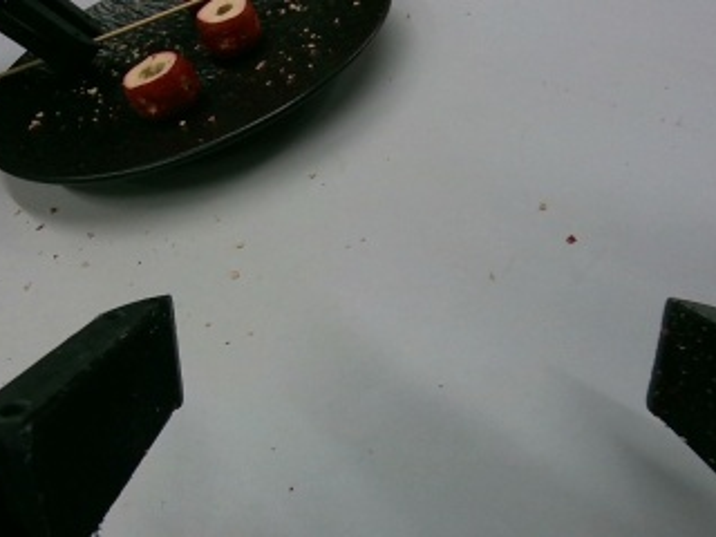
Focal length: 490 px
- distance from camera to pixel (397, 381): 12.8 centimetres
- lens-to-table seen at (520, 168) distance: 16.5 centimetres
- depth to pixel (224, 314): 15.5 centimetres
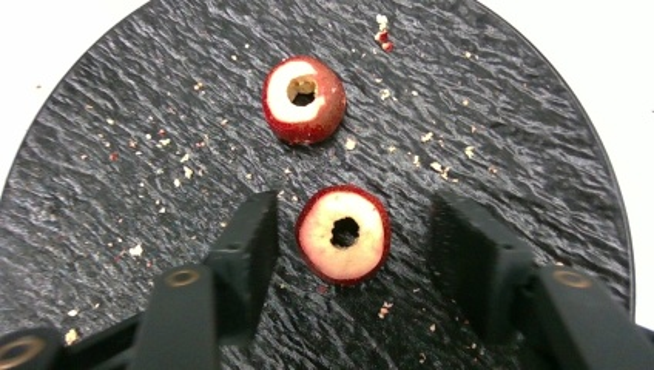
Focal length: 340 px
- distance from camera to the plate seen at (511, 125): 11.0 centimetres
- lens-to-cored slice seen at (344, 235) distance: 10.5 centimetres
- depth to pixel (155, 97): 13.1 centimetres
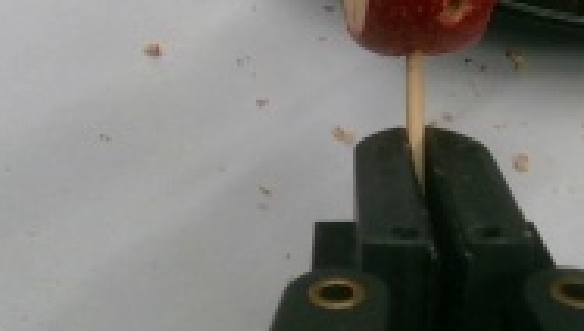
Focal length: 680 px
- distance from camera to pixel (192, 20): 18.5 centimetres
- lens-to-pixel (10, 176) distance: 15.4 centimetres
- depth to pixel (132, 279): 14.1 centimetres
